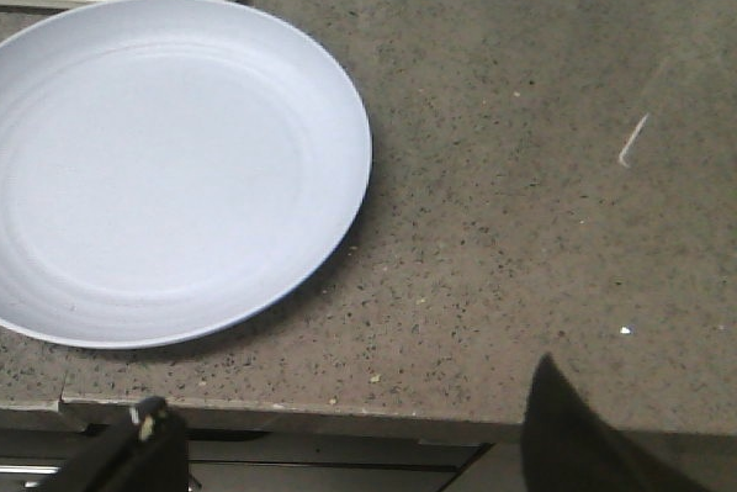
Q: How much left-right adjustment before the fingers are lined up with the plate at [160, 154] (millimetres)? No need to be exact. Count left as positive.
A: +104
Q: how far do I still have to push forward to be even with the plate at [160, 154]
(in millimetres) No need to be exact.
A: 241
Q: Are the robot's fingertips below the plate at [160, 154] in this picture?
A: yes
